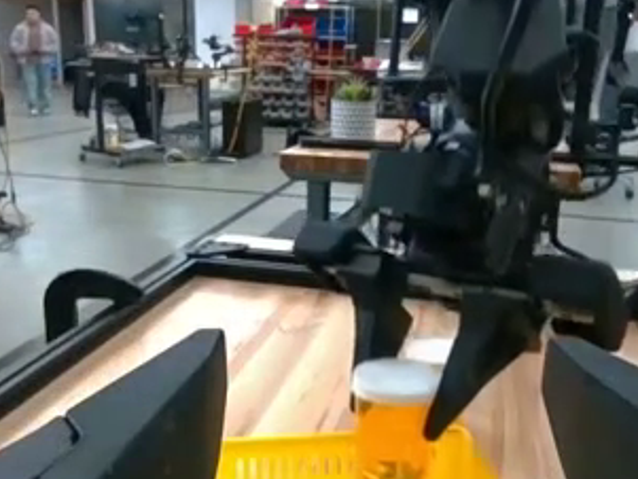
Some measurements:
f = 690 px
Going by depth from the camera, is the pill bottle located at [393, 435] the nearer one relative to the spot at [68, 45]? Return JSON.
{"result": true}
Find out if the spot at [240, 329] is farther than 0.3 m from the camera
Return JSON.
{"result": true}
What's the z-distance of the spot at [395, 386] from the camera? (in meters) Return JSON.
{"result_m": 0.35}
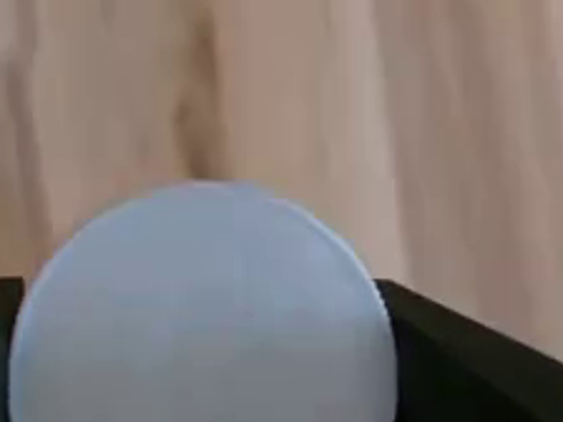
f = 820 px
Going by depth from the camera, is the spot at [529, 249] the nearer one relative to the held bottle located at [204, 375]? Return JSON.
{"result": false}
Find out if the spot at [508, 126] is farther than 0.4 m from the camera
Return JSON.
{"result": false}
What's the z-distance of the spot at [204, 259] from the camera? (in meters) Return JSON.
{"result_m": 0.09}
